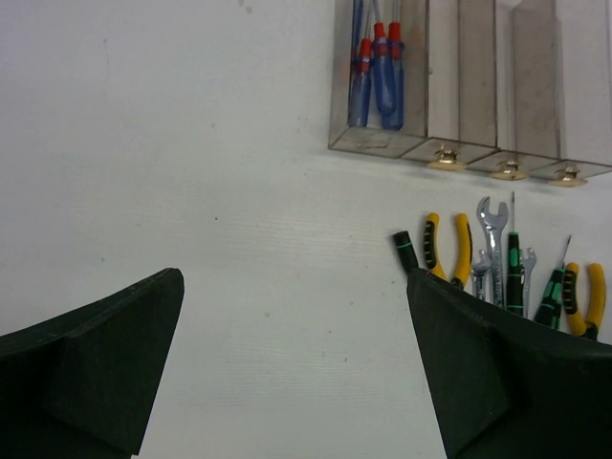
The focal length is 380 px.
Does the gripper have to shift right to be in line with the green-handled screwdriver at [549, 311], which stays put?
Answer:
yes
quick one: in the image, would the green-handled screwdriver at [549, 311] go down or up to get to the pliers at [462, 225]?
Answer:
up
What horizontal direction in the frame should the wrench at [491, 222] be shifted so that it lines up with the gripper?
Answer:
left
In the wrist camera's frame, what's the left/right, up/down and forward/back translation from the wrench at [491, 222] to the pliers at [462, 225]?
Answer:
1.7 inches left / 0.1 inches down / 0.8 inches back
Would a 10 inches forward shift leave the gripper's fingertips beyond the green-handled screwdriver at [549, 311]?
Answer:
yes
